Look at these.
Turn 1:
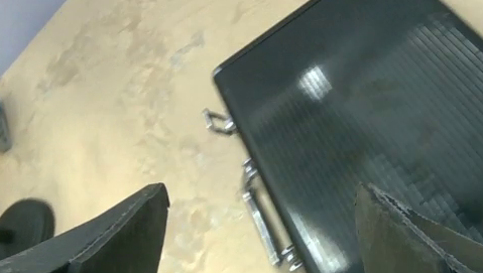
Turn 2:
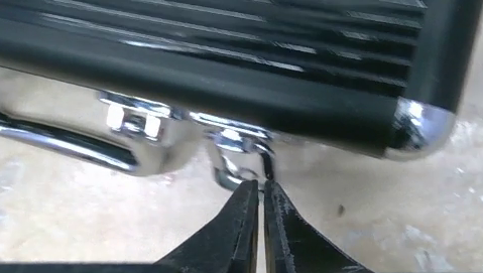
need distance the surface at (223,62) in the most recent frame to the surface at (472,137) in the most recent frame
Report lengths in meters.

around 0.101 m

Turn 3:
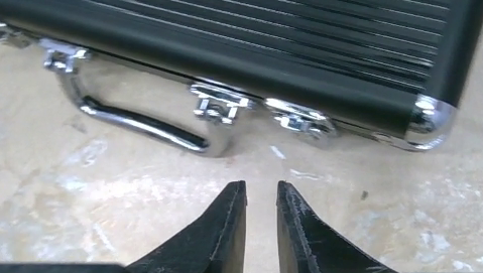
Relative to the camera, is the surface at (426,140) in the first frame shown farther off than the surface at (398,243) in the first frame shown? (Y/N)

Y

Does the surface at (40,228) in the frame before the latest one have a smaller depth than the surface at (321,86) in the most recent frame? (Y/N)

N

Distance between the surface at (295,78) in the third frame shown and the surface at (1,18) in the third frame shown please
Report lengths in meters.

around 0.155 m

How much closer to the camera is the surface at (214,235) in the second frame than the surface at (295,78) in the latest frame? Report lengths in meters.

0.072 m

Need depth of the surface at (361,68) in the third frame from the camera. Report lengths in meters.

around 0.159 m

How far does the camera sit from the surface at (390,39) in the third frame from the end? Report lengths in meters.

around 0.352 m

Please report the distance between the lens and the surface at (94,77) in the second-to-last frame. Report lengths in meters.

around 0.132 m

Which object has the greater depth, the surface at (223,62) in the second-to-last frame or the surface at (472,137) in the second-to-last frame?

the surface at (472,137) in the second-to-last frame

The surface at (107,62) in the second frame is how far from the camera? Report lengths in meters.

around 0.127 m

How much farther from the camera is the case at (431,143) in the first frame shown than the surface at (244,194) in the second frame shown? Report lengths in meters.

0.174 m

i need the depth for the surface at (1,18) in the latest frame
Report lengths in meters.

around 0.223 m

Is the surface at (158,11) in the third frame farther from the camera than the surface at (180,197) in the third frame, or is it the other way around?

the surface at (180,197) in the third frame

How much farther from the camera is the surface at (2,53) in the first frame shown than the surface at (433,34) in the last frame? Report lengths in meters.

0.669 m

